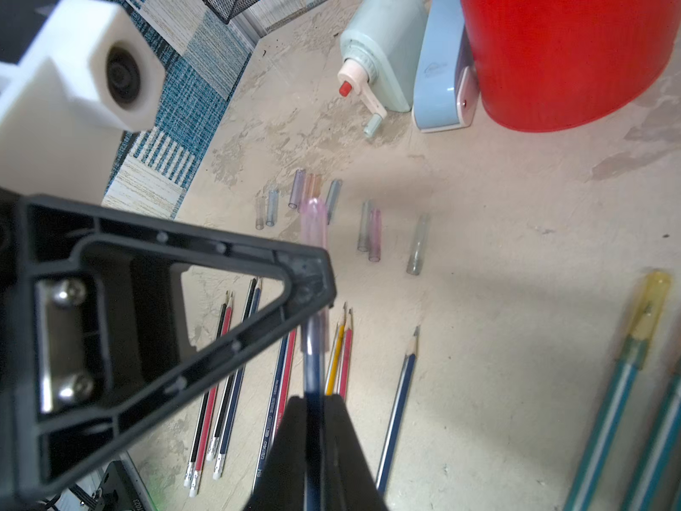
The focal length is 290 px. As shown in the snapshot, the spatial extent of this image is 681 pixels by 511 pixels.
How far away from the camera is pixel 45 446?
5.9 centimetres

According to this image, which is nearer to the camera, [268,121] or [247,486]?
[247,486]

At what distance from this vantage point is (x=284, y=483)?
0.06 m

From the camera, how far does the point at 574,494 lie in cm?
15.1

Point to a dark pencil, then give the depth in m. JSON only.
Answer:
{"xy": [312, 367], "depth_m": 0.091}

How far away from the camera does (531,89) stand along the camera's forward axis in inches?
7.92

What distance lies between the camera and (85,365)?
0.07 meters

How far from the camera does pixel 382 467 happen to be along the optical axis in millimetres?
191

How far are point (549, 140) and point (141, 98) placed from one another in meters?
0.26

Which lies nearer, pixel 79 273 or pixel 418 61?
pixel 79 273

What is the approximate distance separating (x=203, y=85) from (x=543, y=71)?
0.60m

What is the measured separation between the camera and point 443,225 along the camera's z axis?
0.24m

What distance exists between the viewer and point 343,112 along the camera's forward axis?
0.36m

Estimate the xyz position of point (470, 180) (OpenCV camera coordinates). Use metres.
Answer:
(0.101, -0.055, 0.239)

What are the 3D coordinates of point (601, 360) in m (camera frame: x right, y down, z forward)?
(0.136, 0.051, 0.165)

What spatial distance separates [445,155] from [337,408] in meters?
0.23

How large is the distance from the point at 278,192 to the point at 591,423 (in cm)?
33.3

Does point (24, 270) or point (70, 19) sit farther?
point (70, 19)
